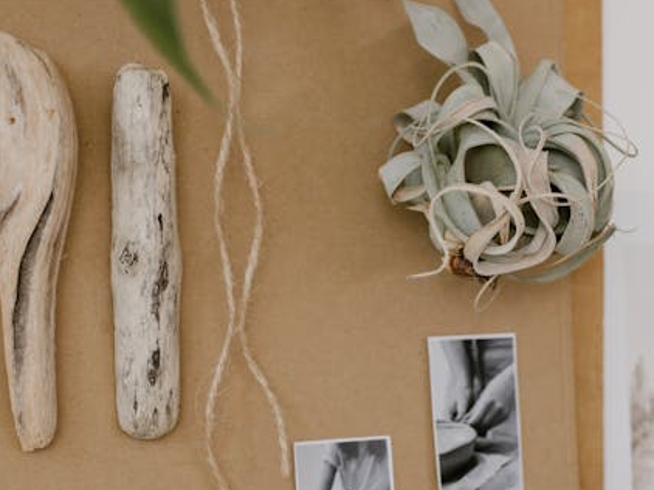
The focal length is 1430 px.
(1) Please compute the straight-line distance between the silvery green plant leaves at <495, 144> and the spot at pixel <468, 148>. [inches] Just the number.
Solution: 0.5
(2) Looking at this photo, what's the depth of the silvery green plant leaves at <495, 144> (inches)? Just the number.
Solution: 27.4
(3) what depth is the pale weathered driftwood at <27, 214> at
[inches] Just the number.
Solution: 26.0
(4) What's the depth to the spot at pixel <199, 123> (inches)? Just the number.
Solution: 28.2
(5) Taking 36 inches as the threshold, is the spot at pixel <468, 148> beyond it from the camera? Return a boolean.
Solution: False
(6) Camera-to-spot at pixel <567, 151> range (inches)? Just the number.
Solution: 27.5
